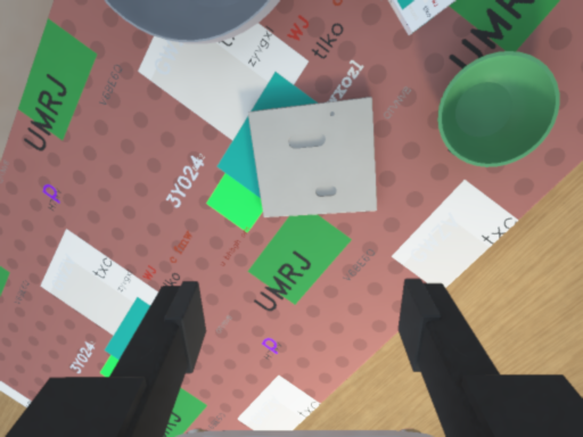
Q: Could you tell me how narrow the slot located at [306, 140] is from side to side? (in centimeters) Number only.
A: 1.4
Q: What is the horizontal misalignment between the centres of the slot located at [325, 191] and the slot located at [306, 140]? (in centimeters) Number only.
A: 5.7
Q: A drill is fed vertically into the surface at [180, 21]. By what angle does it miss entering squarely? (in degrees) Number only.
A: 48
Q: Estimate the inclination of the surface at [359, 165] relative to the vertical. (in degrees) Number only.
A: 90
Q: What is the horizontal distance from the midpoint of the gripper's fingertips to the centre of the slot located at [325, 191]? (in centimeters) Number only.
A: 3.4
